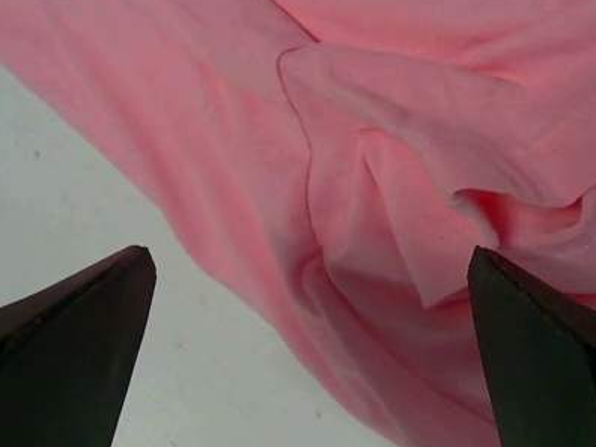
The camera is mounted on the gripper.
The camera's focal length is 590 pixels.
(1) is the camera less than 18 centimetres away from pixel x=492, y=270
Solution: Yes.
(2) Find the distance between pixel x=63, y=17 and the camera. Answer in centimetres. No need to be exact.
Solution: 28 centimetres.
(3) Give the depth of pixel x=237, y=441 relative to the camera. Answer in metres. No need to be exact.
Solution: 0.27 metres.
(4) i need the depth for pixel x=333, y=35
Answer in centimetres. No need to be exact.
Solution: 21 centimetres.
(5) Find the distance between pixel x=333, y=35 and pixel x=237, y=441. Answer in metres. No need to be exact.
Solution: 0.18 metres.
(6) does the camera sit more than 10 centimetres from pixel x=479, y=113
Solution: Yes.
